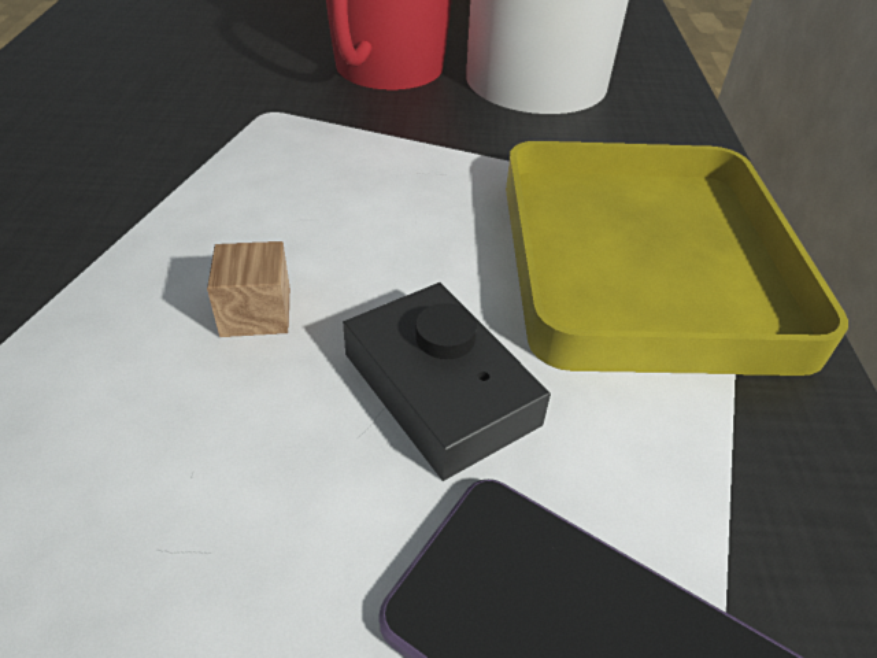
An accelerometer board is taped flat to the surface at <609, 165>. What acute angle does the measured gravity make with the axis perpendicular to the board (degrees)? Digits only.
90
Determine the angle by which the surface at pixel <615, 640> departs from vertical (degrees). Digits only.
90
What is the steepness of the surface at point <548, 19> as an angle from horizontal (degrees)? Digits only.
89
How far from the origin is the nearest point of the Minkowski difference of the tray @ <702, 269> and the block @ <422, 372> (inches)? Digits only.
1
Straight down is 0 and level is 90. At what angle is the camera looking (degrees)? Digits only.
45
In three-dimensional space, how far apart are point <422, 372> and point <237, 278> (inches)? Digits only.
4
